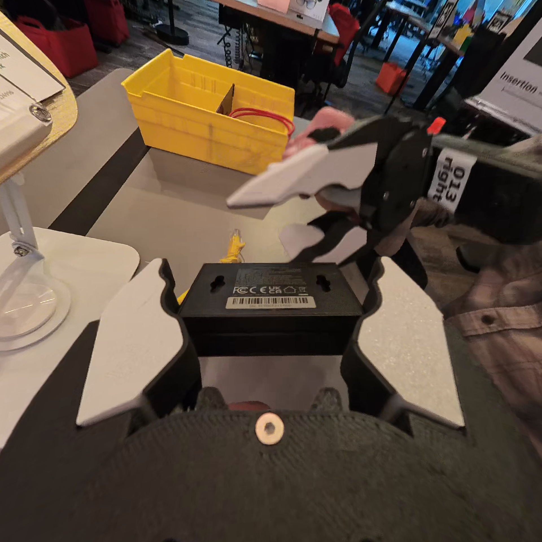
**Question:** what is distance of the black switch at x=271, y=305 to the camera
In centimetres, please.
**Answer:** 10.1

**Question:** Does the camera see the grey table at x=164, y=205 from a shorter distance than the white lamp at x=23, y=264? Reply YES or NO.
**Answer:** NO

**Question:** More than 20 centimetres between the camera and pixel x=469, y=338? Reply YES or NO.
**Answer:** YES

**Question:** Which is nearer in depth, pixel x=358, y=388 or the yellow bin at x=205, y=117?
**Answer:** pixel x=358, y=388

